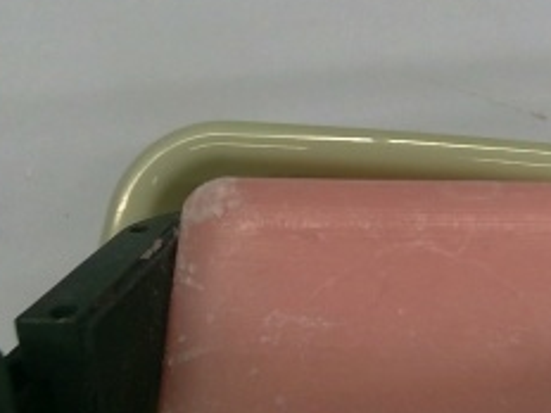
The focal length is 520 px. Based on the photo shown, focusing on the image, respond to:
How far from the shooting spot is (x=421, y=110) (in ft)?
0.433

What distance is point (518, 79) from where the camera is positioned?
13.1 centimetres

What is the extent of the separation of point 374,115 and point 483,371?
0.085 metres

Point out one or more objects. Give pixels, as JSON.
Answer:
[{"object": "pale yellow-green soap dish", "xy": [445, 160]}]

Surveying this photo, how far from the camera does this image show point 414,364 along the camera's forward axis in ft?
0.203

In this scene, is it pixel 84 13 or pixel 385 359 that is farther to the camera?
pixel 84 13

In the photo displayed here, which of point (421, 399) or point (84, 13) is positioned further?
point (84, 13)

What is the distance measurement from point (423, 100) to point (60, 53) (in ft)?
0.329

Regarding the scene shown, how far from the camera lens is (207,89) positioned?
14.2cm

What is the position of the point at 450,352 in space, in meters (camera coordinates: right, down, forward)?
(0.022, 0.018, 0.062)

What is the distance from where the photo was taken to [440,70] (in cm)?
13.5

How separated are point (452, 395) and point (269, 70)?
0.340ft

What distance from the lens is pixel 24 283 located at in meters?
0.130

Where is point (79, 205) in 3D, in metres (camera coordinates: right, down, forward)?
(-0.047, 0.000, 0.135)

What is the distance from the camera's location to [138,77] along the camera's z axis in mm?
146

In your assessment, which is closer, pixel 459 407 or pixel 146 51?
pixel 459 407

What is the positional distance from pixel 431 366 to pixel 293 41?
0.348ft

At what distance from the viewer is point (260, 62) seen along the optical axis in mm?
143
